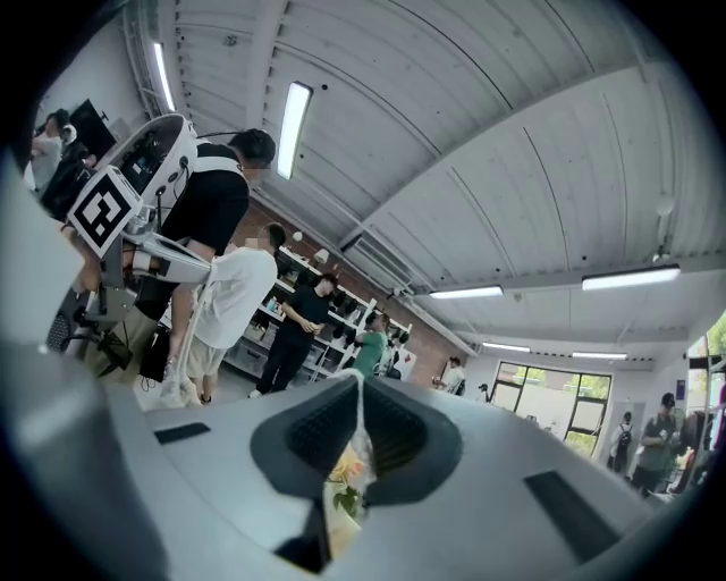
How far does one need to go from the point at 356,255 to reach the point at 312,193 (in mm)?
1350

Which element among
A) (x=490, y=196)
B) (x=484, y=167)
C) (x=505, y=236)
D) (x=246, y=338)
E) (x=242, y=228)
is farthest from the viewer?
(x=242, y=228)

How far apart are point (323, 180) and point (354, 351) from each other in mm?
2720

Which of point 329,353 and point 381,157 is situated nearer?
point 381,157

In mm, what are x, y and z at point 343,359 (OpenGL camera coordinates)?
(-375, -1113, -2661)

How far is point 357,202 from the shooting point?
2342mm

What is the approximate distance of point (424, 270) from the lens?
122.47 inches

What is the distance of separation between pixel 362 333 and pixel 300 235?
1.866 metres

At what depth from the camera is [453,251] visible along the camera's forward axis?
231.8cm

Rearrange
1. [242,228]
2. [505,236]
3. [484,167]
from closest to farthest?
[484,167] < [505,236] < [242,228]

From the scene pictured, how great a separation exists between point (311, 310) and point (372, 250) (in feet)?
4.923

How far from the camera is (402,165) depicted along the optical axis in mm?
1542

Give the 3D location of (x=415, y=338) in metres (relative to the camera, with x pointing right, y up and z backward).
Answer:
(1.301, -1.251, -4.289)

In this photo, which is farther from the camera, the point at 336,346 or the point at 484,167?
the point at 336,346

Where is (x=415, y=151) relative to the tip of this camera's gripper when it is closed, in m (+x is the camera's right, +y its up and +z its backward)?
(0.486, 1.403, -1.238)

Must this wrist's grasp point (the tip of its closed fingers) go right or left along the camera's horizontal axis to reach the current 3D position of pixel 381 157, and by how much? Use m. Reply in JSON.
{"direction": "right", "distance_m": 0.174}

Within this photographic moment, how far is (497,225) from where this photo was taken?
158.5 centimetres

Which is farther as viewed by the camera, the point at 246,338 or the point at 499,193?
the point at 246,338

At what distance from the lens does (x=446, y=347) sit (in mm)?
4888

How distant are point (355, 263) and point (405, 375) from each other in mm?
2546

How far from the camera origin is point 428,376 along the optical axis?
14.696ft

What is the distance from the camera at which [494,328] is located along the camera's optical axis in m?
3.615

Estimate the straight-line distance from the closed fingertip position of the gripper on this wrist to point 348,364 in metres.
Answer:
2.866

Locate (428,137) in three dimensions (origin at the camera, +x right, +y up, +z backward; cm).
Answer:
(55.2, 136.4, -116.6)

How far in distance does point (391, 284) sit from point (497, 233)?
2.239 metres

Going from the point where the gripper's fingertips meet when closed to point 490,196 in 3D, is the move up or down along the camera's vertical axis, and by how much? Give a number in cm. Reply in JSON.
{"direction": "up", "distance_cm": 100.1}

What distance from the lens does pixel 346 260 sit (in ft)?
10.992
